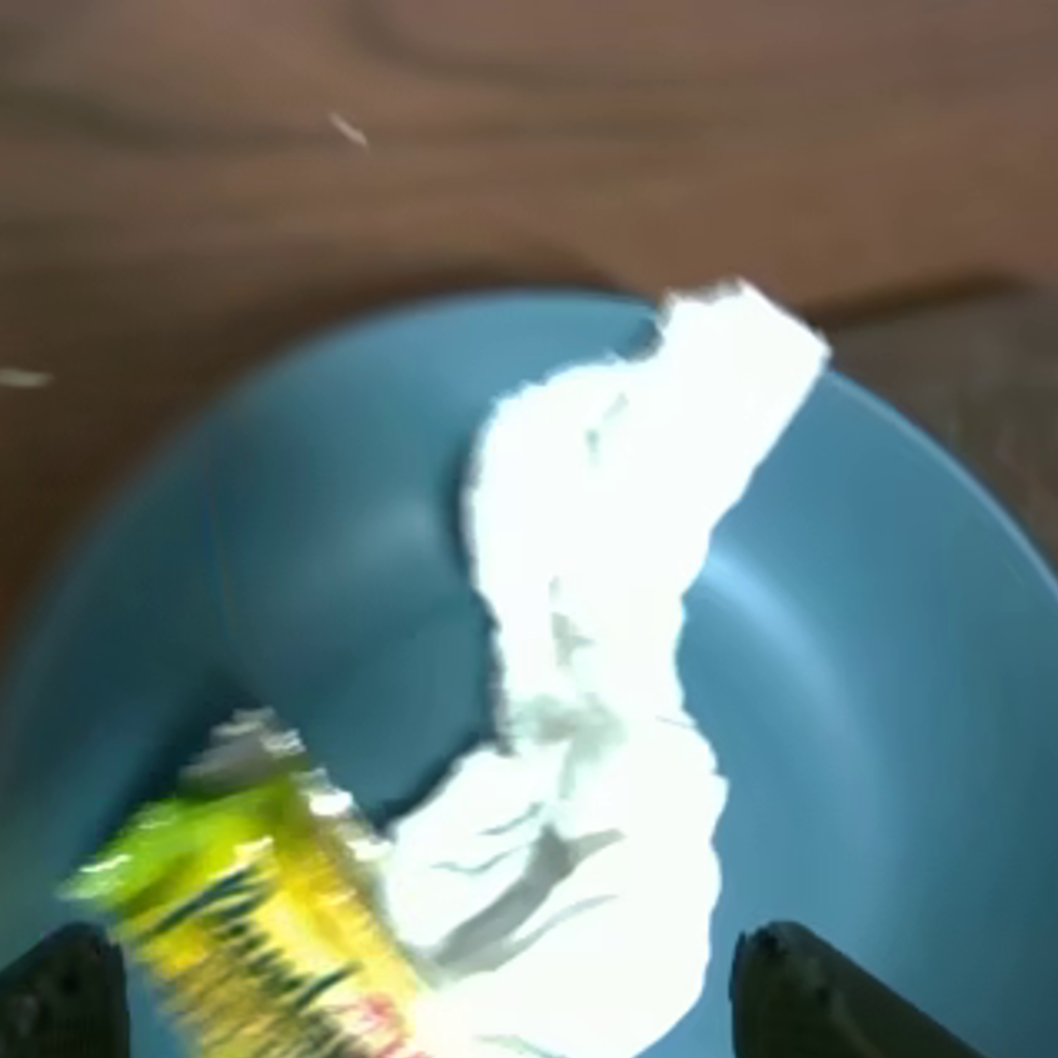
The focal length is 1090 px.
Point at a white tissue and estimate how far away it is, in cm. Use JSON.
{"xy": [553, 866], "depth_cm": 20.2}
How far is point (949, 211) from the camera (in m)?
0.282
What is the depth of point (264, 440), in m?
0.180
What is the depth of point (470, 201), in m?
0.252
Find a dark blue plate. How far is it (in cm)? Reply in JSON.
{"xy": [943, 820], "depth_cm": 21.5}
